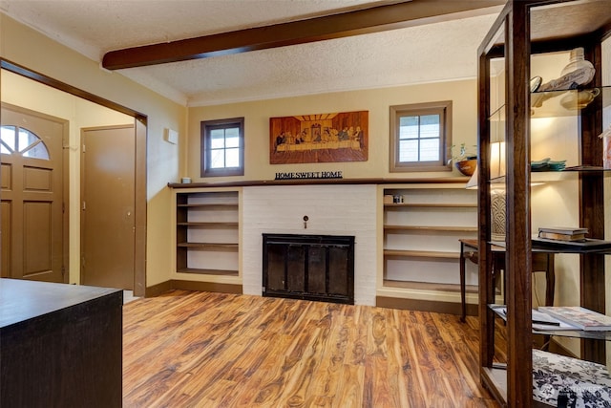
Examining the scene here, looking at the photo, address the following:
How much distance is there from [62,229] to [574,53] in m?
5.04

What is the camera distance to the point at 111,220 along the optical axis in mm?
3527

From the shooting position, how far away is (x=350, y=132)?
343cm

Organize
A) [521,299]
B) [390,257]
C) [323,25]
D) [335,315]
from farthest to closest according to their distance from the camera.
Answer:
[390,257]
[335,315]
[323,25]
[521,299]

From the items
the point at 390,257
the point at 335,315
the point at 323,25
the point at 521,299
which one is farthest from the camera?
the point at 390,257

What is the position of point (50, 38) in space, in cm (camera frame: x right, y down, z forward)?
(-217, -140, 236)

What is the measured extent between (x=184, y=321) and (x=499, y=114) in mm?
2981

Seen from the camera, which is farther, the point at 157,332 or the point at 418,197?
the point at 418,197

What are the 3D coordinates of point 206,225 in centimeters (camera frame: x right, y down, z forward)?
(-137, 30, 385)

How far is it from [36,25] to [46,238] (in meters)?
2.29

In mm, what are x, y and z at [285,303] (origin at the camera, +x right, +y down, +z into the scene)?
(-222, 1128, 3160)

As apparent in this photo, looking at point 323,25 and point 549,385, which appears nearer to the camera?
point 549,385

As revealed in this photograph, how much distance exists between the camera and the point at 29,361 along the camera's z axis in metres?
0.64

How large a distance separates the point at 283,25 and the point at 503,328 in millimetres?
3231

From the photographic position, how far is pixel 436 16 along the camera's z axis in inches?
79.9

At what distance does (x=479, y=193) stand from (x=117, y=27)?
3.14 meters

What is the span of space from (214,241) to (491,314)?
3238 mm

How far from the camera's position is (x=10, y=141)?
9.77 ft

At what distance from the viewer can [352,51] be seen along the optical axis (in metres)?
2.76

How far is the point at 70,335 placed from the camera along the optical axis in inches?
29.0

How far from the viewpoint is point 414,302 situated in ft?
9.71

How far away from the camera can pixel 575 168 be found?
1.43m

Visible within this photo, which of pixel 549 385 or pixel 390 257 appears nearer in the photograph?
pixel 549 385
